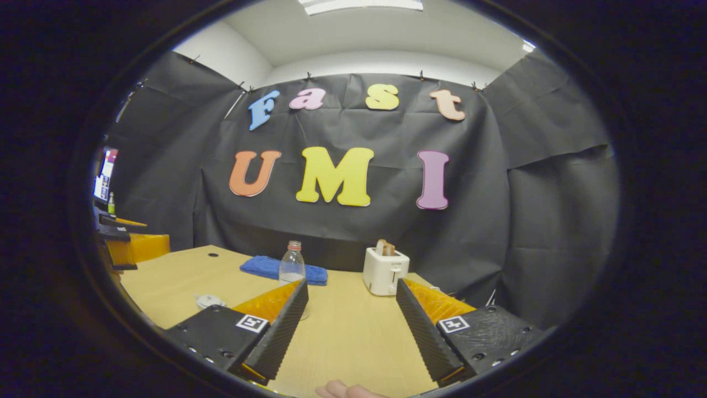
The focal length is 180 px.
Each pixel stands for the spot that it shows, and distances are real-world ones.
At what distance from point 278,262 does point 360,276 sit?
1.218 feet

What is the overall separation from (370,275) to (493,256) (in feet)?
2.025

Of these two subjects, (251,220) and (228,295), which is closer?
(228,295)

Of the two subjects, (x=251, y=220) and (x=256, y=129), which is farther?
(x=256, y=129)

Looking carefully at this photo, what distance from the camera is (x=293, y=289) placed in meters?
0.121

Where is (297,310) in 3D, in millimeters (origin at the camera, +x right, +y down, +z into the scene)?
(-43, 90, 104)

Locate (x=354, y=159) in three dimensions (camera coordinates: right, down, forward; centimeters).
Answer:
(-0.6, -23.3, 81.0)

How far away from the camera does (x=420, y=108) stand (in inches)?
33.16

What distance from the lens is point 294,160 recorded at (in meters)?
0.859

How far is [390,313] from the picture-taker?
0.407 m

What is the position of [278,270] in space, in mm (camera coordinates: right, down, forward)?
(-302, 297, 599)

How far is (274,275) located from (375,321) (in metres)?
0.416

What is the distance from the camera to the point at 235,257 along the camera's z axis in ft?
2.309

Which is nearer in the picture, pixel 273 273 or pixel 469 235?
pixel 273 273

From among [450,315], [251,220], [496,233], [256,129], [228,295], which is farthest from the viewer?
[256,129]

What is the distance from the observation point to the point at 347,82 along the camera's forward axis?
924 millimetres

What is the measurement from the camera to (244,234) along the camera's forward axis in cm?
81.5

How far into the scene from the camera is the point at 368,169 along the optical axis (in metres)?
0.794

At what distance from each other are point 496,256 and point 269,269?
40.35 inches

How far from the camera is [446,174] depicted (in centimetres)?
73.5

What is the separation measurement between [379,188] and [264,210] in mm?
584

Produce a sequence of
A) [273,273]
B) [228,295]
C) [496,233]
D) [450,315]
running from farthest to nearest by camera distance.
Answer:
[496,233], [273,273], [228,295], [450,315]

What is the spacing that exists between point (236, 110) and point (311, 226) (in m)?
1.283
